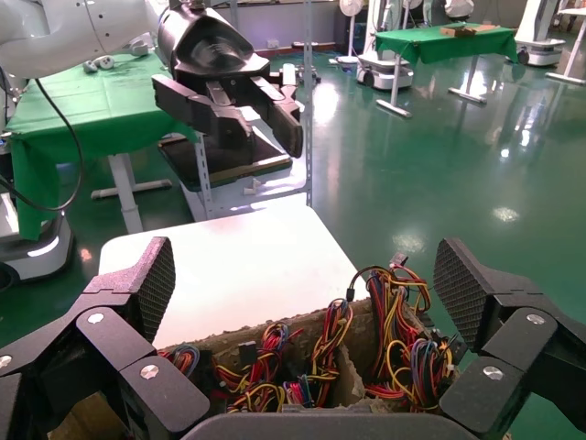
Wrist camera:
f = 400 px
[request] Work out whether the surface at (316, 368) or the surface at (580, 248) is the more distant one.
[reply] surface at (580, 248)
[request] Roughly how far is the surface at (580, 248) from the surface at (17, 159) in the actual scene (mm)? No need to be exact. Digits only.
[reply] 2341
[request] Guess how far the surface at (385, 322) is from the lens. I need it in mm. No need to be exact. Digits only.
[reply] 442
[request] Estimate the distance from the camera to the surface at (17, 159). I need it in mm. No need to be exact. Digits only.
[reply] 1163
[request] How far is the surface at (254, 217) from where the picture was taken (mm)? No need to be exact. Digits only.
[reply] 1024
